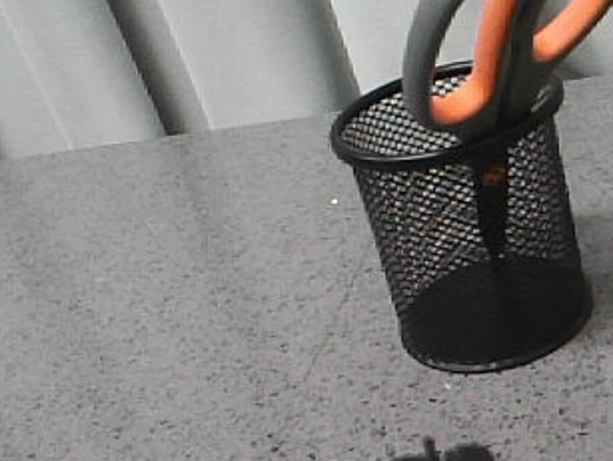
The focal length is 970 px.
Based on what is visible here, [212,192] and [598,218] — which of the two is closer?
[598,218]

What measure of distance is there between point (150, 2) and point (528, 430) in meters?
0.49

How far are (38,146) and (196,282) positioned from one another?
344mm

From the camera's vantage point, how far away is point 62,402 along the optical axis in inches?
17.64

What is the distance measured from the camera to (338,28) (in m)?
0.69

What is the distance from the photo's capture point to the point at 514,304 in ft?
1.22

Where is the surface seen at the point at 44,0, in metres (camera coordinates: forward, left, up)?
(0.707, 0.175, 0.156)

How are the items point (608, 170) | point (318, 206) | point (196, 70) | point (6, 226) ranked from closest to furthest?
point (608, 170) → point (318, 206) → point (6, 226) → point (196, 70)

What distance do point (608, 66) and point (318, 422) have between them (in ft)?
1.22

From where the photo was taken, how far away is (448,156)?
1.070 ft

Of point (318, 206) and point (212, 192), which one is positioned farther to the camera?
point (212, 192)

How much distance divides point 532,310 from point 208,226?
0.809 ft

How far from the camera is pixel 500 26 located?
0.922ft

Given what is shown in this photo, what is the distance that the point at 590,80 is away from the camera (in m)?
0.59

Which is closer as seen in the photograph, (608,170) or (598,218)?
(598,218)

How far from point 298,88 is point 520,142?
37.8 cm

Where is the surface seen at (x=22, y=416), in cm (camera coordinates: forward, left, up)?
(44.8, 12.2, -8.1)

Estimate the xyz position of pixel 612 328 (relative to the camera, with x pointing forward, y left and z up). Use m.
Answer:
(0.369, -0.119, -0.038)

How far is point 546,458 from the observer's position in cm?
31.8

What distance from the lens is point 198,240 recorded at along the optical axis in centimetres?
55.8

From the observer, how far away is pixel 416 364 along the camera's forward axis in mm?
389

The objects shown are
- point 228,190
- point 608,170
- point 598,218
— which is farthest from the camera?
point 228,190
